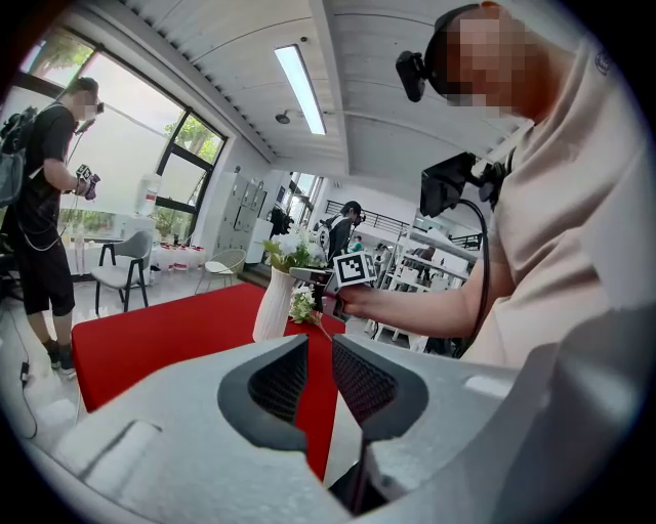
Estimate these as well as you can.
What's the range from the camera to the vase near x=272, y=304? Round it.
0.4 m

Could you estimate how far point x=386, y=336 is from the camera? Round it.
2.4 m

Give the 3D distance separating the vase near x=272, y=304 and point x=230, y=294. Round it.
0.4 m

Of point x=230, y=294 and point x=229, y=179, which sits deeper in the scene?
Point x=229, y=179

Depth reading at point x=331, y=147? Round it.
2.5 m

Can you tell me whether point x=320, y=144 or point x=242, y=293 is closer to the camera?
Point x=242, y=293

How far does the camera sit from point x=372, y=129? Round it.
1.7 m

How far do you reckon point x=386, y=336 is from point x=320, y=144? Round it.
3.6 m

